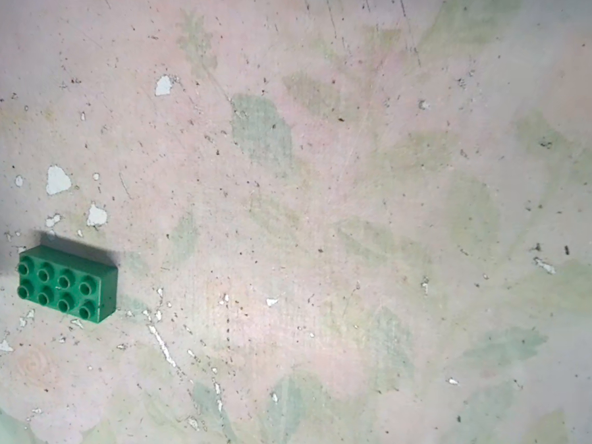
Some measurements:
Prompt: From where this photo was taken, how far away is the point at (169, 296)?
Response: 0.292 meters

Prompt: Give me the range from the camera to the point at (69, 427).
Response: 0.338 meters

Prompt: Is the point at (101, 399) or the point at (406, 195) the nearer one?
Response: the point at (406, 195)

Prompt: Give me the range from the camera to the point at (352, 396).
Response: 0.280 meters

Prompt: closer to camera: the point at (438, 131) or the point at (66, 226)?
Response: the point at (438, 131)

Prompt: Let me check the distance from the point at (438, 131) to the point at (66, 226).
Response: 0.245 meters

